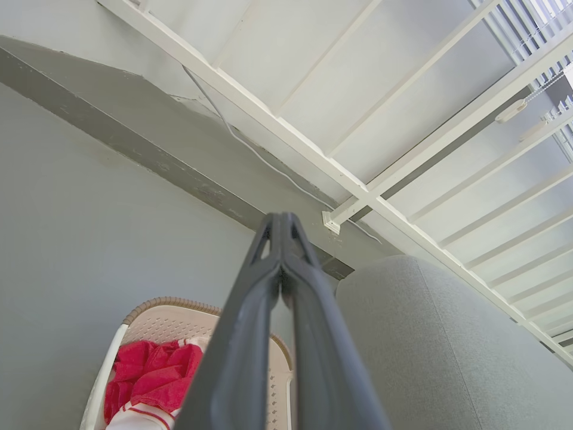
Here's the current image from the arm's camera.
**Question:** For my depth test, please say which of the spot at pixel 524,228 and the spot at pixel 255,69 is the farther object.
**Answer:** the spot at pixel 524,228

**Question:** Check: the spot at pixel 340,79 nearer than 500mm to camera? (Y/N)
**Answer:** N

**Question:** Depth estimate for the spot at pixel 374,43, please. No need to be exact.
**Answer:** about 820mm

